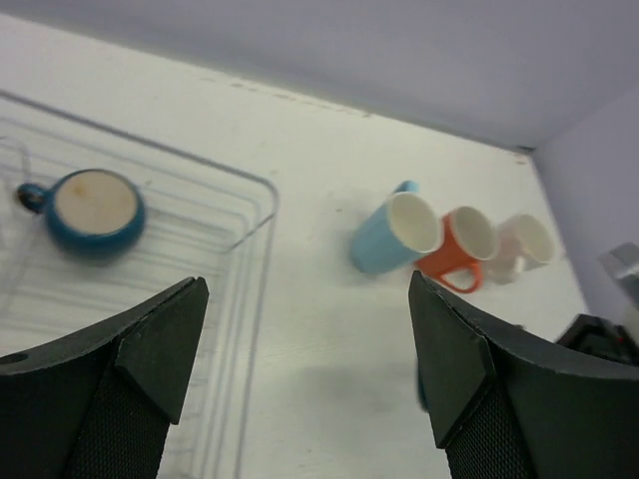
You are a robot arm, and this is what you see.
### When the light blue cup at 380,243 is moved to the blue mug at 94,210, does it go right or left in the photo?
Left.

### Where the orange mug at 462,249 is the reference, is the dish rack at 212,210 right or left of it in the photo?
Left.

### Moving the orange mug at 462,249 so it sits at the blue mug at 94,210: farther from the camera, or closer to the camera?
Closer.

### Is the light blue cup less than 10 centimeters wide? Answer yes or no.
Yes.

